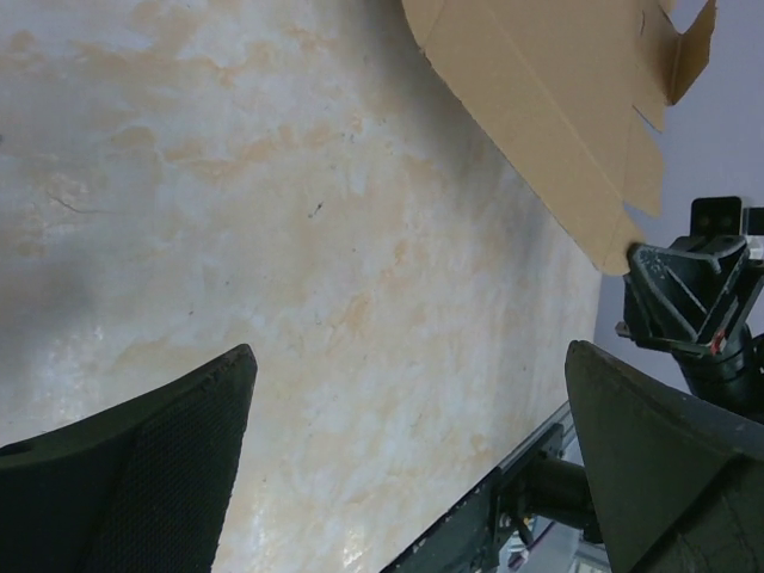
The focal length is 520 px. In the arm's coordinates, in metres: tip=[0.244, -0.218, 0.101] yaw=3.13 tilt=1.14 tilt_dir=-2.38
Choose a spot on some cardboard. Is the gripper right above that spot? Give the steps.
Cardboard: pixel (564, 71)
Going straight down, the gripper lands at: (215, 313)
Gap right in the image ≈ 0.191 m
Gap up in the image ≈ 0.115 m
Image right, in the arm's axes = (cos(yaw), sin(yaw)) = (cos(3.13), sin(3.13)) = (-1.000, 0.012)
Image up, in the arm's axes = (-sin(yaw), cos(yaw)) = (-0.012, -1.000)
Move = gap right × image right + gap up × image up = 0.191 × (-1.000, 0.012) + 0.115 × (-0.012, -1.000) = (-0.192, -0.113) m
Target = tip + move = (0.244, -0.218) + (-0.192, -0.113) = (0.052, -0.331) m
Length of the move = √((-0.192)² + (-0.113)²) = 0.223 m
Lined up (within 0.02 m)? 0.223 ≥ 0.02, so no
